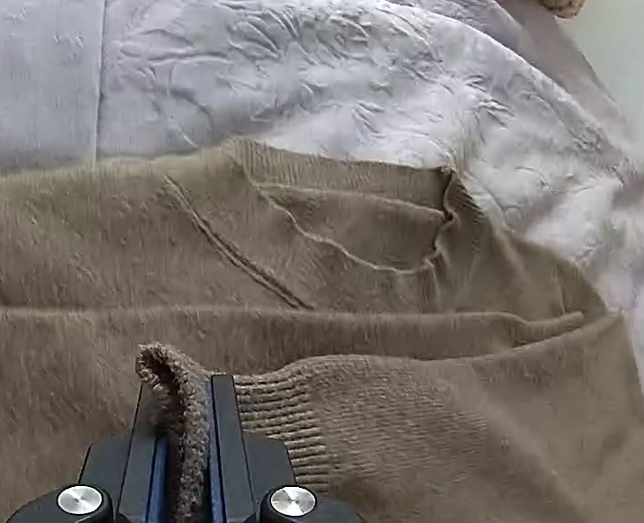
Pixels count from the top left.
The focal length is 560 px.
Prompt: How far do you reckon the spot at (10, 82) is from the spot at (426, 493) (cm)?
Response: 22.0

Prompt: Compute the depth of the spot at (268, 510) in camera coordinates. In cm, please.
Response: 7.7

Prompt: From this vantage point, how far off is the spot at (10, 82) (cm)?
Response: 17.6

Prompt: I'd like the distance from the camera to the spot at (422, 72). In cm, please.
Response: 34.1

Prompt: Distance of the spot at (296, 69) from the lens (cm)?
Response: 27.2

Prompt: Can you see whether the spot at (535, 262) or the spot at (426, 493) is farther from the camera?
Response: spot at (535, 262)

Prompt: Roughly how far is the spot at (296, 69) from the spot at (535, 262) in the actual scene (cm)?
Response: 18.0

